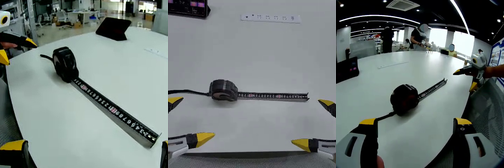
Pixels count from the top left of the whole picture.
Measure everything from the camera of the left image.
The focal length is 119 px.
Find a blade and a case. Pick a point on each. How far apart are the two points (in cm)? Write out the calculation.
Blade: pixel (112, 109), depth ≈ 22.8 cm
Case: pixel (64, 63), depth ≈ 28.8 cm
Difference in the image plane ≈ 15.0 cm
Depth difference = 28.8 - 22.8 = 6.0 cm
Distance = √(difference in the image plane² + depth difference²) = √(15.0² + 6.0²) = 16.2 cm
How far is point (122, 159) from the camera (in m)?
0.15
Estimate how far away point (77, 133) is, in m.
0.20
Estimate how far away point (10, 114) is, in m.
0.25
